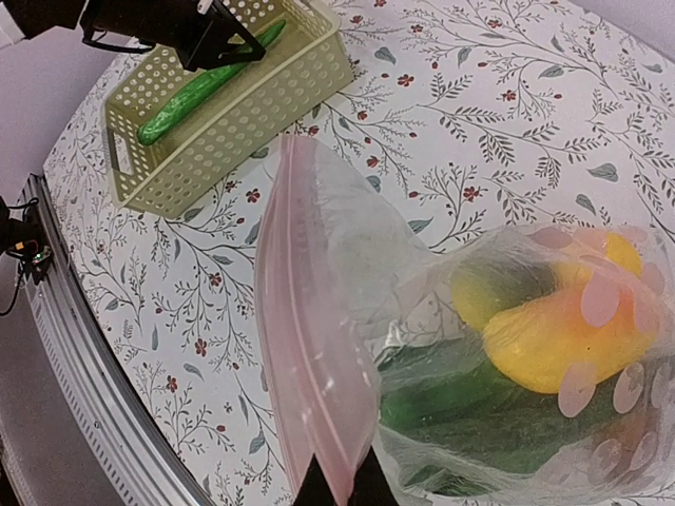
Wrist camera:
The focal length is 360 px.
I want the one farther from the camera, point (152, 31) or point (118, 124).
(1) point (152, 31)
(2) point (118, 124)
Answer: (2) point (118, 124)
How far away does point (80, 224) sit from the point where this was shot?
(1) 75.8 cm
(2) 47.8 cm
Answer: (2) 47.8 cm
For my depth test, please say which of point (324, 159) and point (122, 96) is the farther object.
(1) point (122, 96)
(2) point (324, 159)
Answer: (1) point (122, 96)
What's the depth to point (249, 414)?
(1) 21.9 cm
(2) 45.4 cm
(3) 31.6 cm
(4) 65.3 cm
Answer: (3) 31.6 cm
